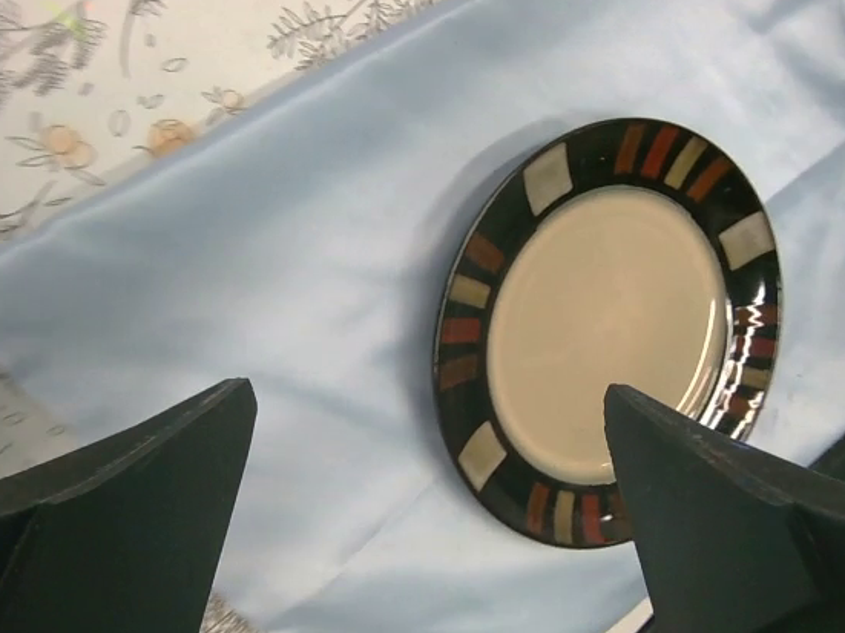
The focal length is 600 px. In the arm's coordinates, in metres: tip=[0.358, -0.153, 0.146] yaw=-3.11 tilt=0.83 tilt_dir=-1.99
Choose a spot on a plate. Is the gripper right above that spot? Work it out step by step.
Plate: at (620, 262)
Spot straight below the gripper: (304, 322)
Offset right in the picture ≈ 0.164 m
Offset up in the picture ≈ 0.023 m
Picture right, in the arm's axes = (cos(yaw), sin(yaw)) = (cos(-3.11), sin(-3.11)) = (-1.000, -0.032)
Picture up, in the arm's axes = (-sin(yaw), cos(yaw)) = (0.032, -1.000)
Move = offset right × picture right + offset up × picture up = 0.164 × (-1.000, -0.032) + 0.023 × (0.032, -1.000) = (-0.163, -0.028) m
New position = tip + move = (0.358, -0.153) + (-0.163, -0.028) = (0.195, -0.181) m
Distance to move = √((-0.163)² + (-0.028)²) = 0.165 m
Lined up (within 0.02 m)? 0.165 ≥ 0.02, so no
